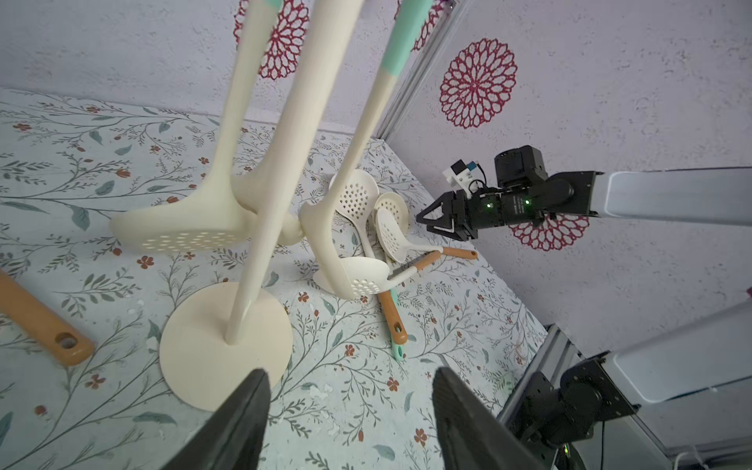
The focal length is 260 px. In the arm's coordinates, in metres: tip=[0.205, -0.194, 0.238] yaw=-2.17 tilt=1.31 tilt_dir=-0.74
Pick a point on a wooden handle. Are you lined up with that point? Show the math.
Wooden handle: at (51, 337)
Going straight down, the gripper lands at: (244, 469)
Gap right in the picture ≈ -0.185 m
Gap up in the picture ≈ 0.071 m
Picture right, in the arm's axes = (cos(yaw), sin(yaw)) = (cos(-2.17), sin(-2.17)) = (-0.564, -0.826)
Picture up, in the arm's axes = (-sin(yaw), cos(yaw)) = (0.826, -0.564)
Move = gap right × picture right + gap up × picture up = -0.185 × (-0.564, -0.826) + 0.071 × (0.826, -0.564) = (0.163, 0.113) m
Target = tip + move = (0.205, -0.194) + (0.163, 0.113) = (0.368, -0.081) m
Length of the move = √(0.163² + 0.113²) = 0.198 m
Lined up (within 0.02 m)? 0.198 ≥ 0.02, so no
